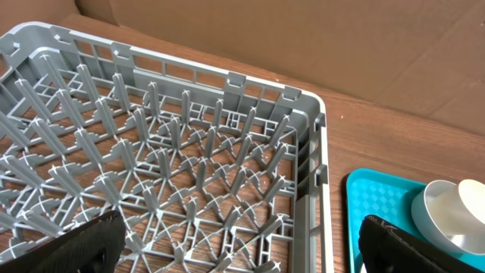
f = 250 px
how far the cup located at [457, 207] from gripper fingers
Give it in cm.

~42.9 centimetres

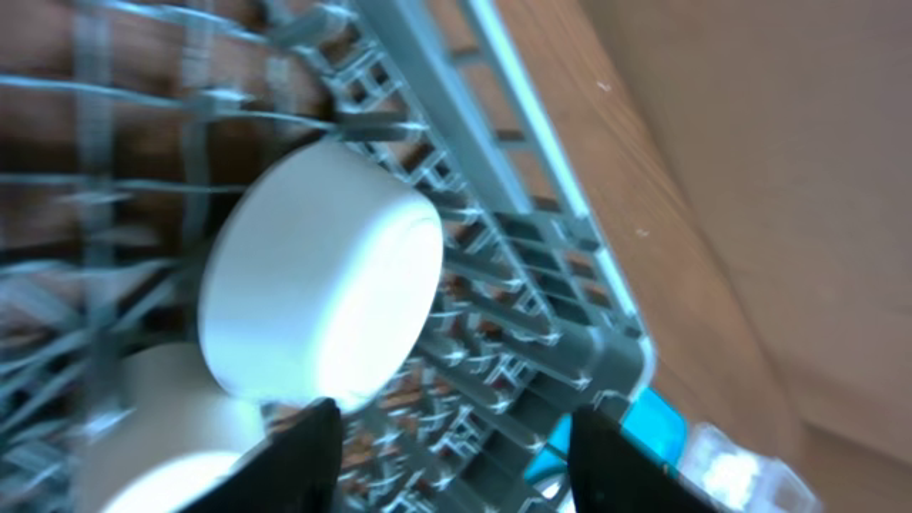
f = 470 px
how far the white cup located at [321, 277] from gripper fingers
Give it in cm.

~9.2 centimetres

